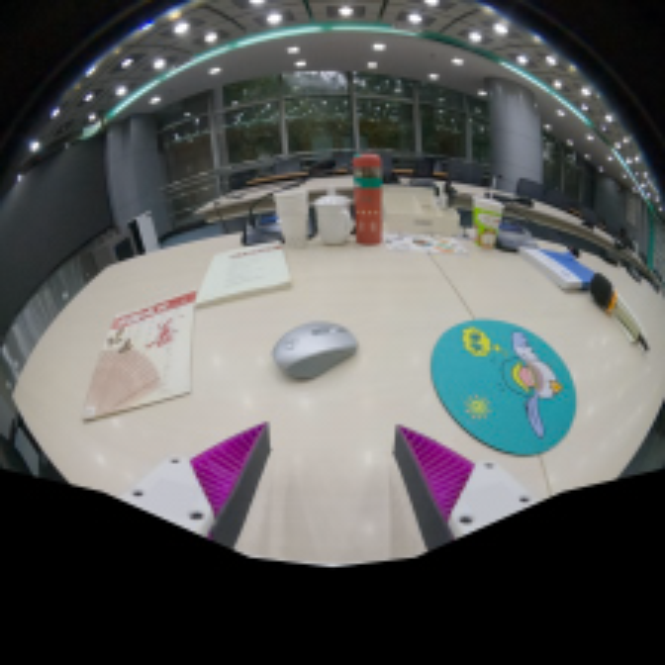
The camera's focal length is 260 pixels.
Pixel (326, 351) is 1 in above the work surface.
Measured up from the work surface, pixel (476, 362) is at 0 in.
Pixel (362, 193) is 5 in above the work surface.
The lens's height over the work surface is 9 in.
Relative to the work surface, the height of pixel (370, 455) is 0 in.
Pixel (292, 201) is 5 in above the work surface.
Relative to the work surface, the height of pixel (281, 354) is 1 in.
